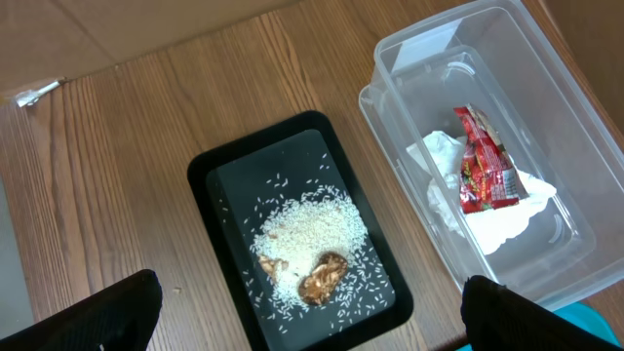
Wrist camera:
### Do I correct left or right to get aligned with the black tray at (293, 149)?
left

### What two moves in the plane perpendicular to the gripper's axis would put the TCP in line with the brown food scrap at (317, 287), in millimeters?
5 millimeters right / 214 millimeters down

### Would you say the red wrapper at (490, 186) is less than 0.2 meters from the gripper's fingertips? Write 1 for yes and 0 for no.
0

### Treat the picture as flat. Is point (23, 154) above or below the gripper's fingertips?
above

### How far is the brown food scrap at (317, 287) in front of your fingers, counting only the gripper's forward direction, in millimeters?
212 millimeters

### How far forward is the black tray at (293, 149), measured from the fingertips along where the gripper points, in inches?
12.8 inches

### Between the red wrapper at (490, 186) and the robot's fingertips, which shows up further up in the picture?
the red wrapper at (490, 186)

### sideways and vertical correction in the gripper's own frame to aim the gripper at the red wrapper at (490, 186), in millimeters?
203 millimeters right / 96 millimeters down

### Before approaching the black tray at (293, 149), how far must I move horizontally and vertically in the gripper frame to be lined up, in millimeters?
26 millimeters left / 81 millimeters down

